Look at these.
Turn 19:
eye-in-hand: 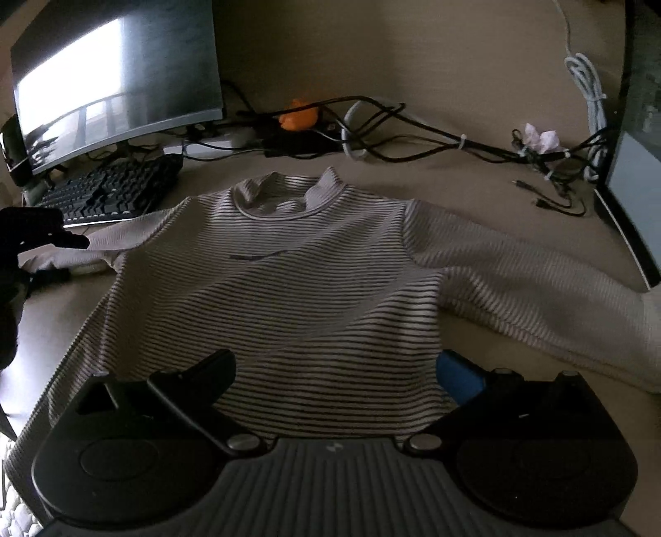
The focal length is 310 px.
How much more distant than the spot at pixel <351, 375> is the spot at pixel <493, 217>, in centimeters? Roughly 11.1 cm
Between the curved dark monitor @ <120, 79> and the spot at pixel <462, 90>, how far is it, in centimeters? Roughly 50.6 cm
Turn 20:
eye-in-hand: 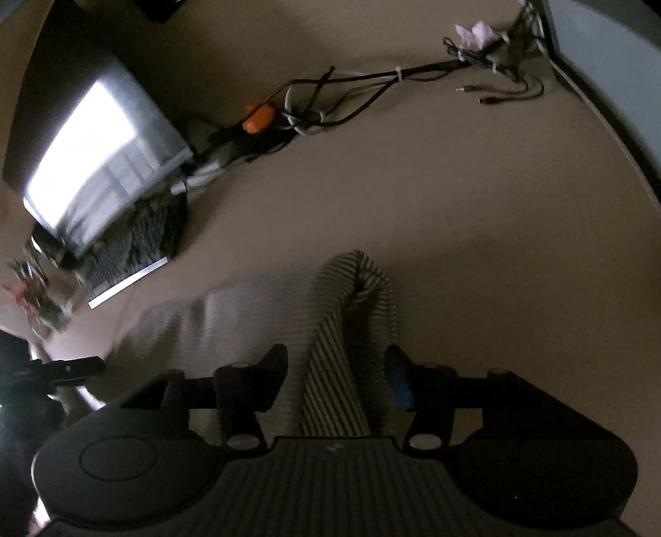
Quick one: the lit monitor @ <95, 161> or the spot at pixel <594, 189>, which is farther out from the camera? The lit monitor @ <95, 161>
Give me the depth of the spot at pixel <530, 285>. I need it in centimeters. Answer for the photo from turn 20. Roughly 16.5 cm
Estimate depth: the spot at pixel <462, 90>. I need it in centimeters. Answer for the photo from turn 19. Roughly 32.8 cm
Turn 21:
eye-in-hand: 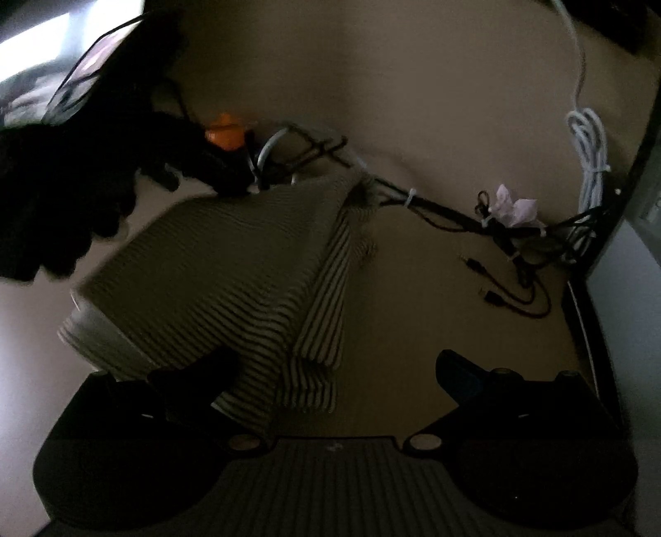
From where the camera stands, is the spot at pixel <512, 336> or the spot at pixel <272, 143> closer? The spot at pixel <512, 336>
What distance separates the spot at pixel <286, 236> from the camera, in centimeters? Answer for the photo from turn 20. Roughly 31.1 cm
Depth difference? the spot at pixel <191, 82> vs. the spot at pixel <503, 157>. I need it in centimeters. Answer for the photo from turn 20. Roughly 18.4 cm
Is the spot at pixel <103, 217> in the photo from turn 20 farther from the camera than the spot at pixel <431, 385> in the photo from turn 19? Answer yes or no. Yes
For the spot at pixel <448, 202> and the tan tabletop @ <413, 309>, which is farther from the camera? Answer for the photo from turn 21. The spot at pixel <448, 202>
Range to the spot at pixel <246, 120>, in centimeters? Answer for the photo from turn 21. Roughly 34.6 cm
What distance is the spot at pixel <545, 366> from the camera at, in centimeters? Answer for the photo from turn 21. Roughly 20.7 cm
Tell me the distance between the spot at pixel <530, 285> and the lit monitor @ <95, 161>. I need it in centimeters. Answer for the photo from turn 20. Roughly 66.8 cm
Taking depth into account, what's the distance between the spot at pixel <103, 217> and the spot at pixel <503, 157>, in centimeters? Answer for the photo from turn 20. Roughly 75.5 cm
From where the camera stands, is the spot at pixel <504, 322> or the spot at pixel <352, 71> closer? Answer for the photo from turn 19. The spot at pixel <504, 322>
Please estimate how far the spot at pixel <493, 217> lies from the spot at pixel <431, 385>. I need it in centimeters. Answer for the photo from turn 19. Roughly 20.2 cm
